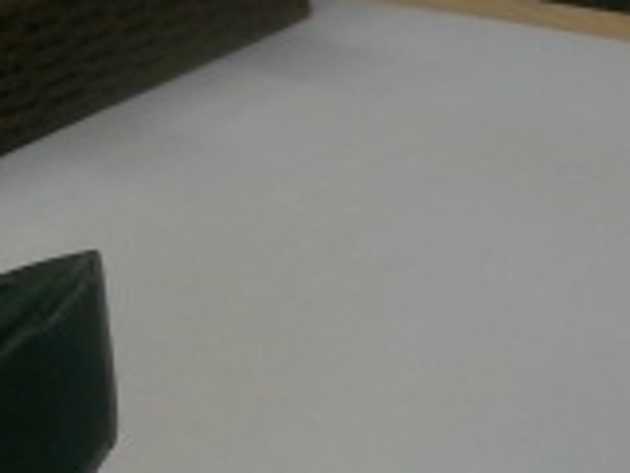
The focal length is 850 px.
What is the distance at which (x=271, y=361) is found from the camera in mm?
282

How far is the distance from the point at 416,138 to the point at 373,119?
0.034 metres

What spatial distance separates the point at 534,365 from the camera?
260 millimetres

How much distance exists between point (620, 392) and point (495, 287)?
0.065 m

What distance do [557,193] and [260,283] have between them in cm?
12.7

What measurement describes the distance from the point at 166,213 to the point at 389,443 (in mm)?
169

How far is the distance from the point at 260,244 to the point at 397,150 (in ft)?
0.292

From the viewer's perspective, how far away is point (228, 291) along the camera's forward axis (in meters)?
0.319

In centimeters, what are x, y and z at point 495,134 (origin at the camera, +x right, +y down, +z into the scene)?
(8.5, -4.8, 39.3)

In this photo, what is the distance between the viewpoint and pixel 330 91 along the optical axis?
46.1 cm

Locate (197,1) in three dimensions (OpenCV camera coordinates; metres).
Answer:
(-0.064, -0.133, 0.497)

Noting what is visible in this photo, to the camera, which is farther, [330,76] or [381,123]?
[330,76]

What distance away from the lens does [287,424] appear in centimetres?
25.7

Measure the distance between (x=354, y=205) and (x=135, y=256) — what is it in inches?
3.54

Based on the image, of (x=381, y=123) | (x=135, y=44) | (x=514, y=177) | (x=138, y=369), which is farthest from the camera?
(x=135, y=44)

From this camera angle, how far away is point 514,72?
0.451 metres

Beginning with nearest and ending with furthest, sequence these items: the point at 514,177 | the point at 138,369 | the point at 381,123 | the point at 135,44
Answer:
the point at 138,369, the point at 514,177, the point at 381,123, the point at 135,44

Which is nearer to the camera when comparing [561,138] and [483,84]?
[561,138]

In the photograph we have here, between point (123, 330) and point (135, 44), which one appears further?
point (135, 44)

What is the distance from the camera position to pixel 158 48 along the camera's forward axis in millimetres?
488

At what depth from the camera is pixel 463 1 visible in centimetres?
59.5

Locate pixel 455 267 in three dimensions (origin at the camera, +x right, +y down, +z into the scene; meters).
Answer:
(0.053, 0.012, 0.310)

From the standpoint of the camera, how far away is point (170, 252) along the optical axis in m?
0.347
